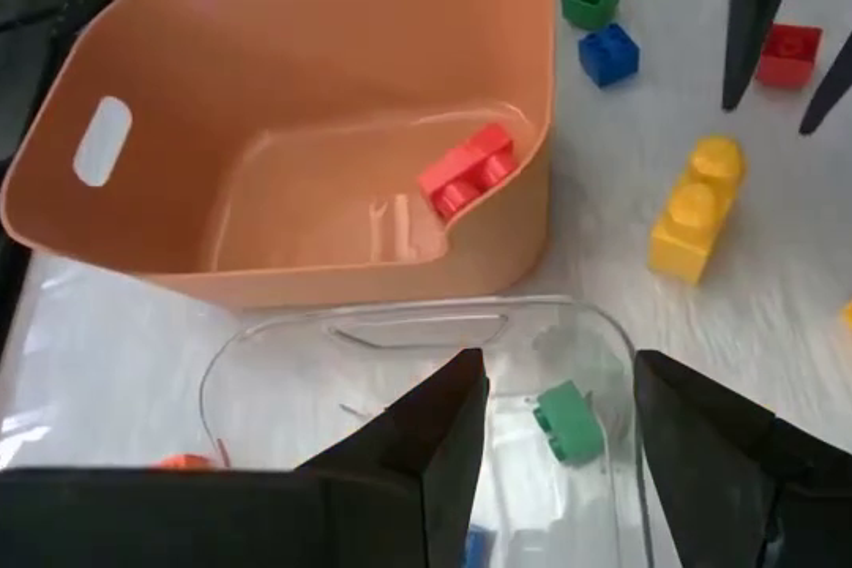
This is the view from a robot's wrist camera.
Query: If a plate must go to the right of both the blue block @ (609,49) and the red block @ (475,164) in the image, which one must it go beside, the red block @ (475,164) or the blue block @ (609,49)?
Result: The blue block.
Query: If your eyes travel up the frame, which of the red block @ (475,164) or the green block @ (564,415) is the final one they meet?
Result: The red block.
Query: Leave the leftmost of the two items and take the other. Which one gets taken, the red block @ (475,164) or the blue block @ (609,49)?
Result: The blue block.
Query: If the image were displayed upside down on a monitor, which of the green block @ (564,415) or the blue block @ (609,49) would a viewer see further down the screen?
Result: The blue block.
